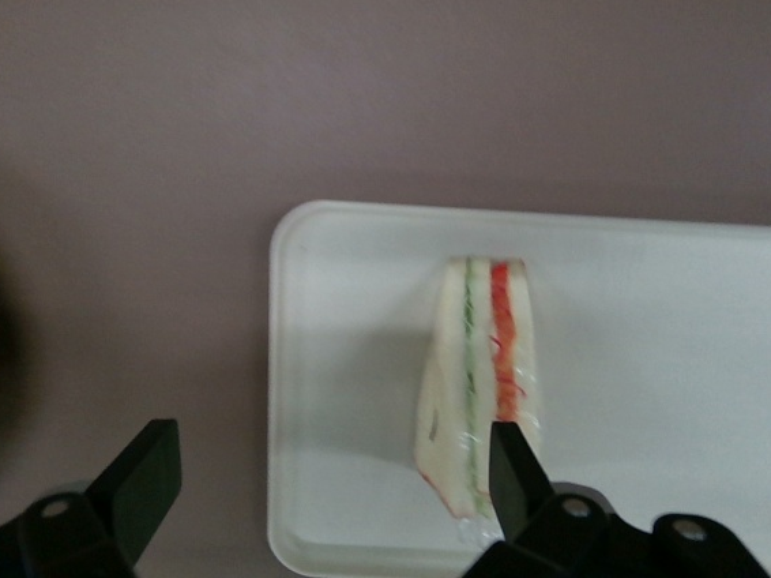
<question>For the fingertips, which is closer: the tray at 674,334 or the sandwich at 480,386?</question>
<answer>the sandwich</answer>
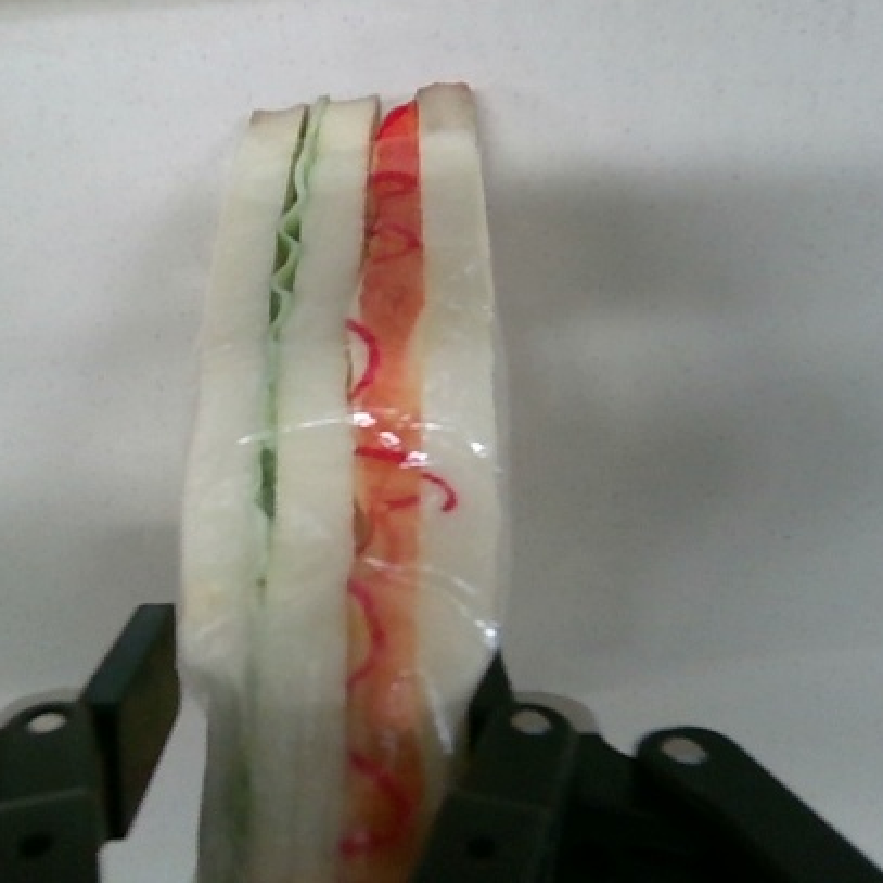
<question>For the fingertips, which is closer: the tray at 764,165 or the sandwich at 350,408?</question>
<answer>the sandwich</answer>
